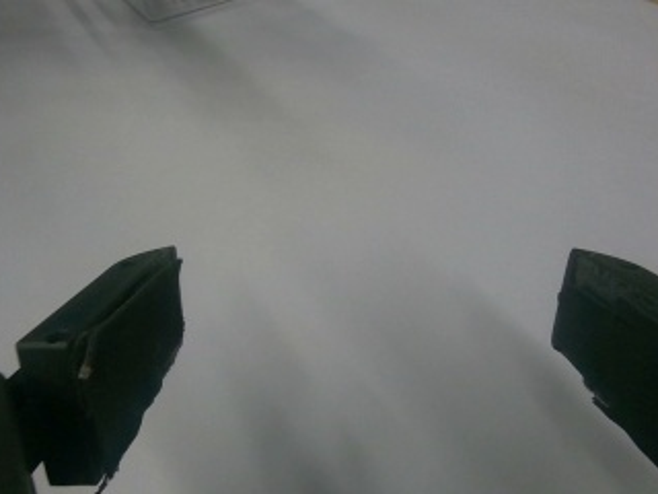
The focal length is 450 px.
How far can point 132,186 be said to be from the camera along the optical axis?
22.0cm

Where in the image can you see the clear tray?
[167,11]

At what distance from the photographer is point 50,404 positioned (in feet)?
0.20

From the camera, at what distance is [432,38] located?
312mm

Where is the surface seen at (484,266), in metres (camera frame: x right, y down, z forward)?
(0.064, 0.008, 0.184)

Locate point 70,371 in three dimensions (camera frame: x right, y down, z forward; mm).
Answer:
(-35, 17, 59)

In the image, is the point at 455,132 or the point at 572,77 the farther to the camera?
the point at 572,77

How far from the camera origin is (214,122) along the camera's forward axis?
25.3 cm

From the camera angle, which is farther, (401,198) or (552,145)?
(552,145)

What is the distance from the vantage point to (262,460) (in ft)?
0.45

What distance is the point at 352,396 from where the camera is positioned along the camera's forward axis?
0.493 ft

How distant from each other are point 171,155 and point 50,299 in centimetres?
9.5

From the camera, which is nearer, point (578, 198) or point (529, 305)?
point (529, 305)

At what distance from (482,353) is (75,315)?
13.5 cm

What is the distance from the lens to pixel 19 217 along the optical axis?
0.21 metres

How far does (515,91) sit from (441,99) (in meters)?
0.05

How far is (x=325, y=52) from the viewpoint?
0.989 feet

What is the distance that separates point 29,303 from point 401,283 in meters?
0.15
